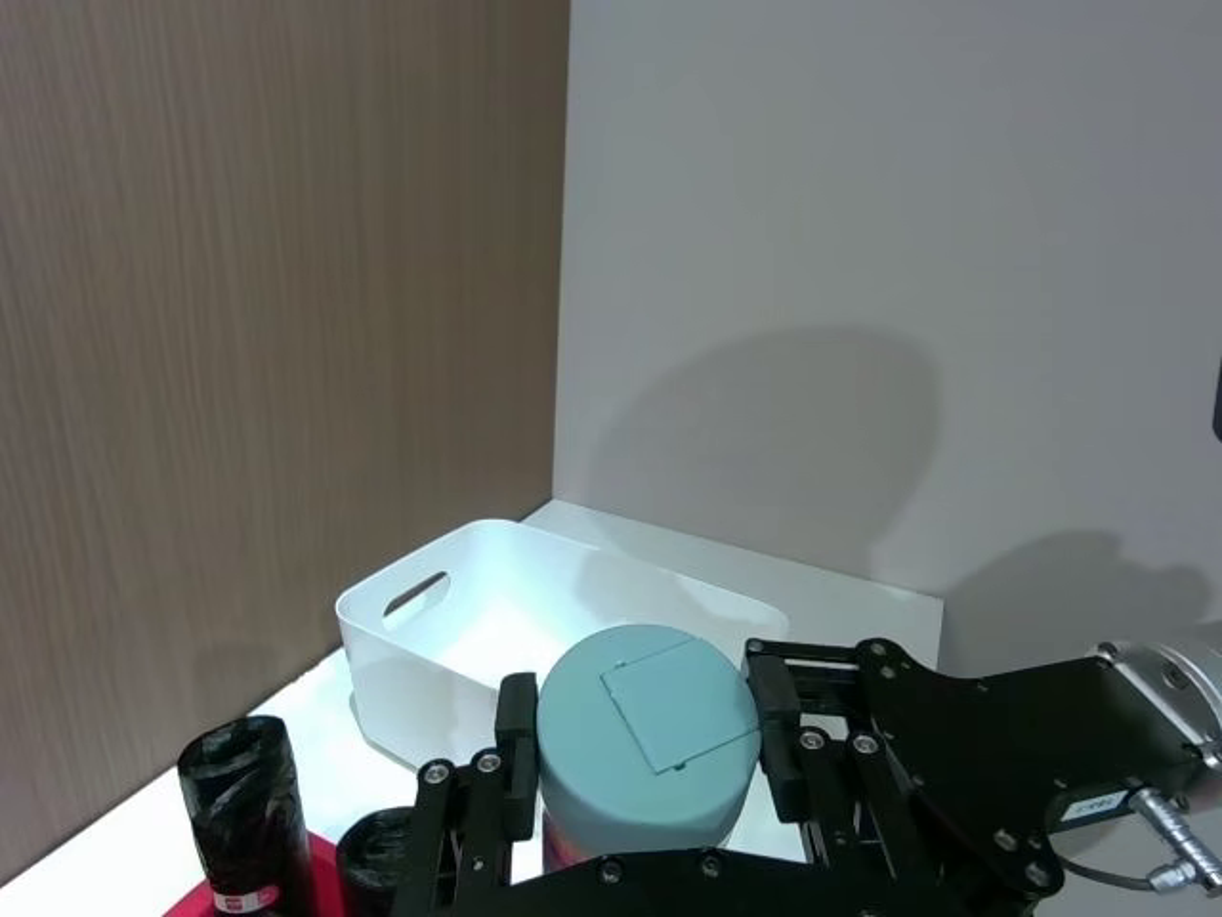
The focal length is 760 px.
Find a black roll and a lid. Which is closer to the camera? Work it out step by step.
Black roll: pixel (235, 772), depth: about 32.9 cm
Lid: pixel (646, 715), depth: about 16.6 cm
Depths: 16.6 < 32.9
Closer: lid
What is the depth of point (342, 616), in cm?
54.0
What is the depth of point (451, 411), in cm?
76.4
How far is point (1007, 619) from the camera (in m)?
0.783
